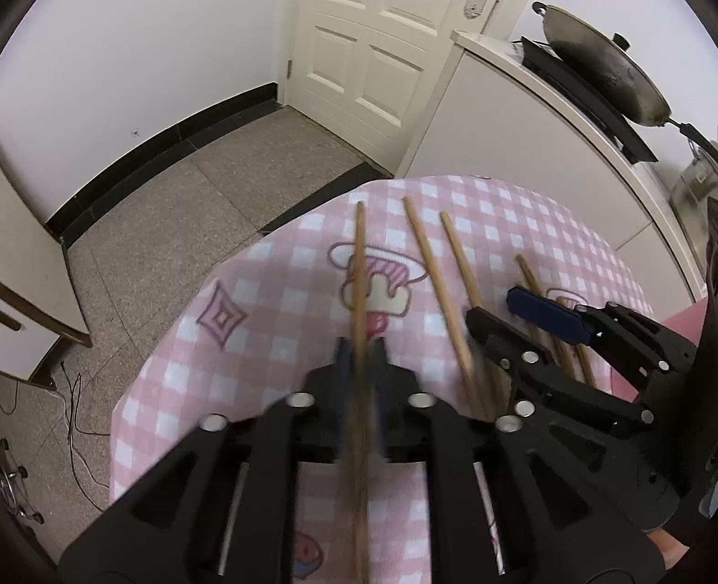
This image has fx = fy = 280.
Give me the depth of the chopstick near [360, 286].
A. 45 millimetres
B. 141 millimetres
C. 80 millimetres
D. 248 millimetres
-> B
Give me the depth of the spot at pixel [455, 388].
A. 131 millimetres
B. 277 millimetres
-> A
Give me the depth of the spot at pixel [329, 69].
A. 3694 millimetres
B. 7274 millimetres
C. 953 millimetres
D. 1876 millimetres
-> C
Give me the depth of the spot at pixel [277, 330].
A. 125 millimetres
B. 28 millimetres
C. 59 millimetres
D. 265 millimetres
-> A
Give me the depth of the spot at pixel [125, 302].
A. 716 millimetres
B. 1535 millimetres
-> A
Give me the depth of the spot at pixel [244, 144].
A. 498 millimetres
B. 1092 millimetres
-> B
